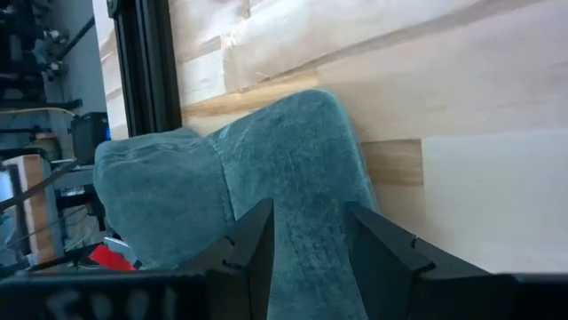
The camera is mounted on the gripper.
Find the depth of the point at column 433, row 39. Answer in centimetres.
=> Roughly 12.4 centimetres from the viewpoint.
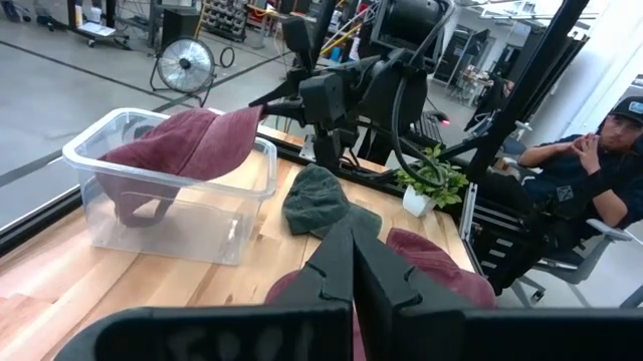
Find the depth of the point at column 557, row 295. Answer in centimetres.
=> Roughly 214.9 centimetres from the viewpoint.
